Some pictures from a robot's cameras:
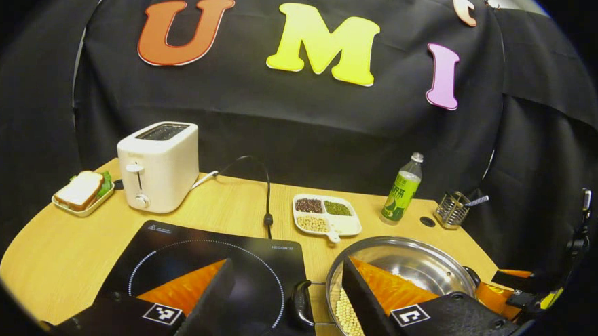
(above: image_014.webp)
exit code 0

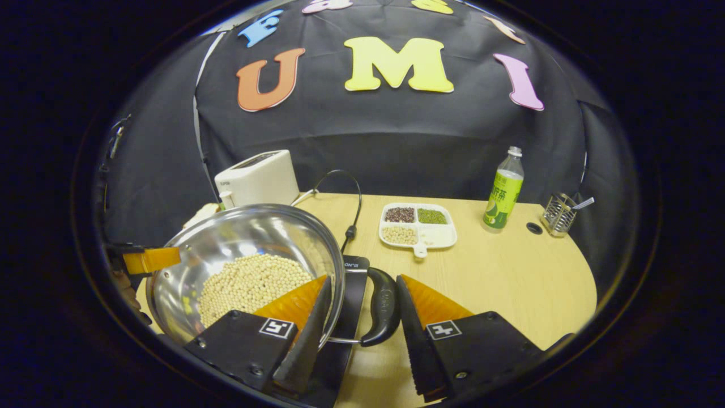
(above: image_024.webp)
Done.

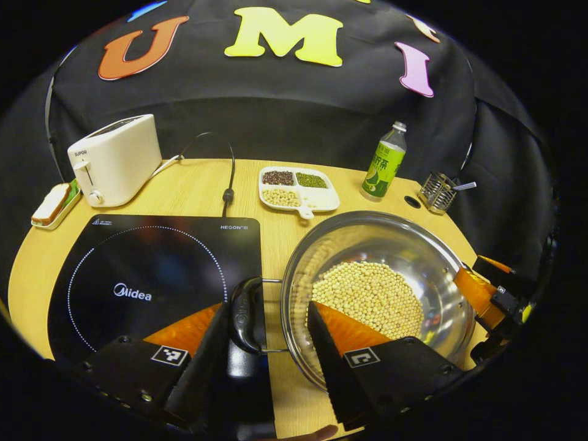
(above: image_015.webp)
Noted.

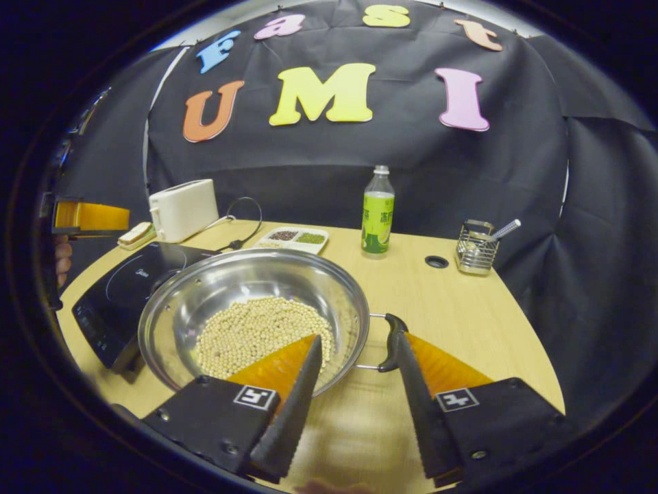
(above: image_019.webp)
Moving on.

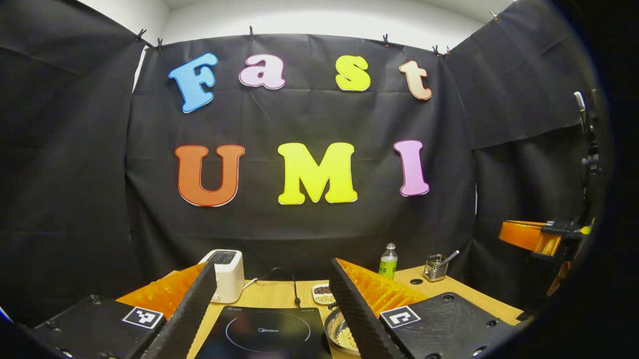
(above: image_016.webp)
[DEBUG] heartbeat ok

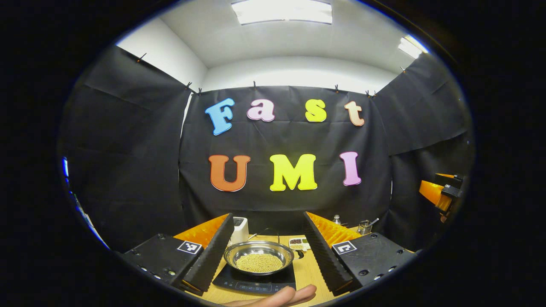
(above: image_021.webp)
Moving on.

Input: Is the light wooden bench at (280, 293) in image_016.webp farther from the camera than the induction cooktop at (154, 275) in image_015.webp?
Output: Yes
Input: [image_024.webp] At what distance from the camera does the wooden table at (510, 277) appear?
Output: 9 inches
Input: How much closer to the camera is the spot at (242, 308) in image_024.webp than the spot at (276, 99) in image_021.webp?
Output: 37 inches
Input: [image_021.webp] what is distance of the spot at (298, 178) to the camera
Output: 37 inches
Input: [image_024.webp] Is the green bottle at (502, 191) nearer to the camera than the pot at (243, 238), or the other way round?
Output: The pot
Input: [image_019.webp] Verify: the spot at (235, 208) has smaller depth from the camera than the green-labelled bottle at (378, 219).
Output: No
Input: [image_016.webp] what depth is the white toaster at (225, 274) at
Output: 22 inches
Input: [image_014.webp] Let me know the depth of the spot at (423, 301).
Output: 3 inches
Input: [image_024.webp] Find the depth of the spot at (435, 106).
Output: 18 inches
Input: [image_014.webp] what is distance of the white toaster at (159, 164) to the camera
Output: 13 inches
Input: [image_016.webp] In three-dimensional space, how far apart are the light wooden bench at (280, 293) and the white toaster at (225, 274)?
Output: 9 inches
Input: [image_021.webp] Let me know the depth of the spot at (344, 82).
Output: 57 inches
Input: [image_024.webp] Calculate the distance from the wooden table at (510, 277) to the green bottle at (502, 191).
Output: 7 inches
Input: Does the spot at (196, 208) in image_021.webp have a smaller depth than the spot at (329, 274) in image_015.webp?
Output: No
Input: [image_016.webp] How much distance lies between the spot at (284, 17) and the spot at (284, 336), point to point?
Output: 89 inches
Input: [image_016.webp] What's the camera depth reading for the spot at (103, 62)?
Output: 20 inches
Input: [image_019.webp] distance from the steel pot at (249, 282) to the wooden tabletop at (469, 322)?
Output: 13 inches
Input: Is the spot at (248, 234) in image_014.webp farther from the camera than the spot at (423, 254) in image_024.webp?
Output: Yes
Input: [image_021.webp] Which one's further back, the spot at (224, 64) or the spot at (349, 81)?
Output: The spot at (224, 64)
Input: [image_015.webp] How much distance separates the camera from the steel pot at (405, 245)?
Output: 9 inches
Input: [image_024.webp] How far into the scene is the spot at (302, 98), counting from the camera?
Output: 19 inches
